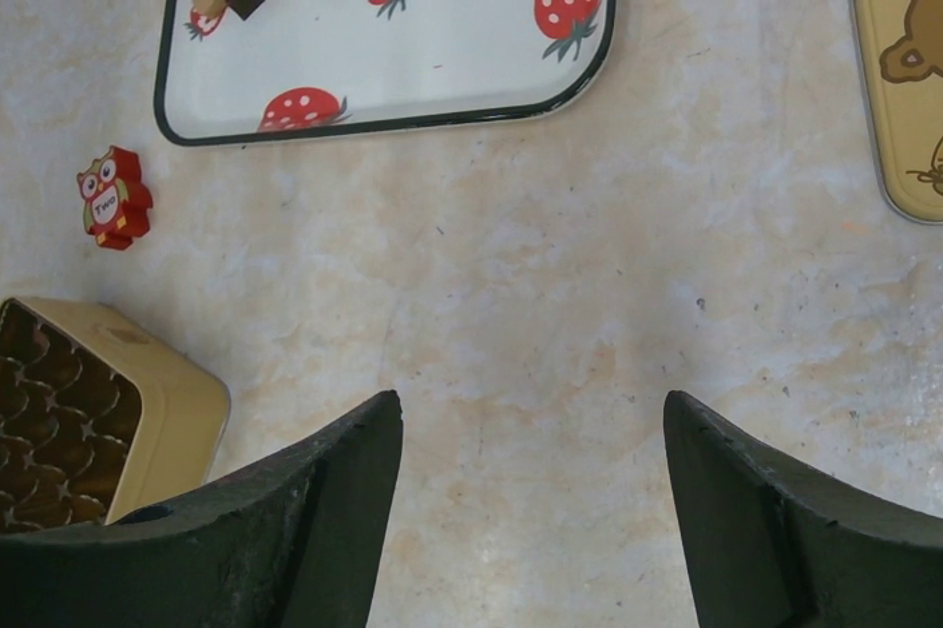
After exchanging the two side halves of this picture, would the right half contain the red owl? Yes.
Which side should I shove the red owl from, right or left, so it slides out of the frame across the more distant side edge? Left.
